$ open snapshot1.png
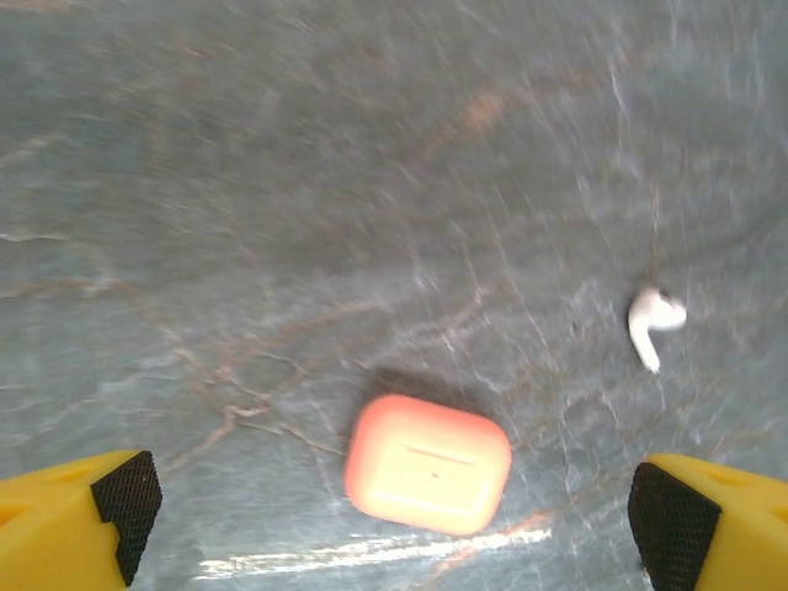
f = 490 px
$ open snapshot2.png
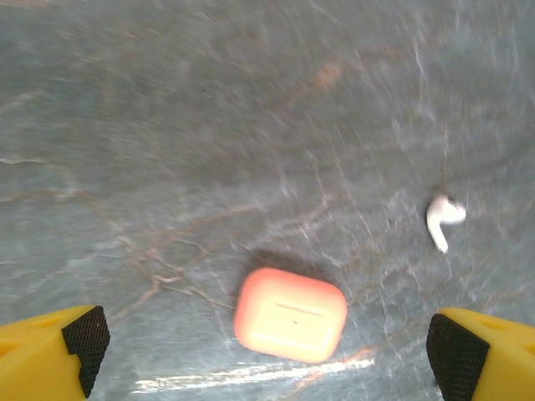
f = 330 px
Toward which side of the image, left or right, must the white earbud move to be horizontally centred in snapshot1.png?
left
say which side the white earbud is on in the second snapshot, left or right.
right
